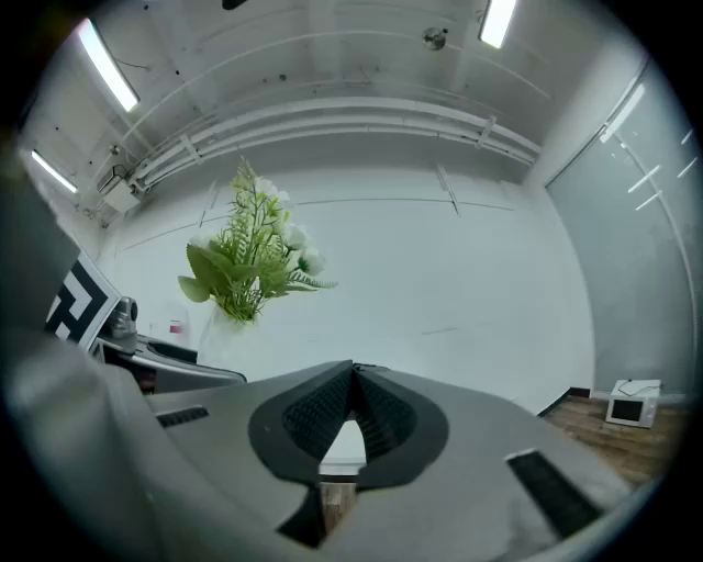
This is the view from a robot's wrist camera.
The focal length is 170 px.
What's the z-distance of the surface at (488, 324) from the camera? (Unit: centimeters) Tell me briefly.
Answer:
From the viewpoint of this photo, the surface at (488, 324) is 108.9 cm away.
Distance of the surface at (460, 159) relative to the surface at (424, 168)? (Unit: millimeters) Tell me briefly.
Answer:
The real-world distance between the surface at (424, 168) and the surface at (460, 159) is approximately 752 mm.
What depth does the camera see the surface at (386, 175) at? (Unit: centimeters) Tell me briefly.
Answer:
In this image, the depth of the surface at (386, 175) is roughly 157.8 cm.
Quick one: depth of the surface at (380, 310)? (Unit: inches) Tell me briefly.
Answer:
Measured from the camera, the surface at (380, 310) is 44.8 in away.
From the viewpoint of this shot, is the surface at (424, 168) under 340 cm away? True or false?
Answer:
True.
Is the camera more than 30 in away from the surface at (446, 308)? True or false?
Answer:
True.
